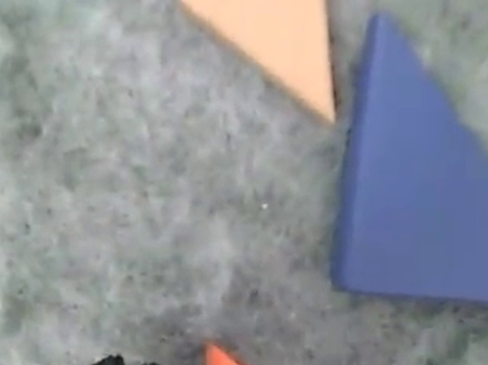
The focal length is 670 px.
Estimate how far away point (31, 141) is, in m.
0.123
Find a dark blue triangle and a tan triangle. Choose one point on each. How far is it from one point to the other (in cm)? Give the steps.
Dark blue triangle: at (428, 194), depth ~ 11.9 cm
Tan triangle: at (268, 2), depth ~ 11.3 cm
Gap in the image plane ~ 4.3 cm
Depth gap = 11.9 - 11.3 = 0.6 cm
Distance = sqrt(gap in the image plane**2 + depth gap**2) = sqrt(4.3**2 + 0.6**2) = 4.3 cm
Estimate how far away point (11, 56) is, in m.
0.121
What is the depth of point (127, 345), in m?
0.130
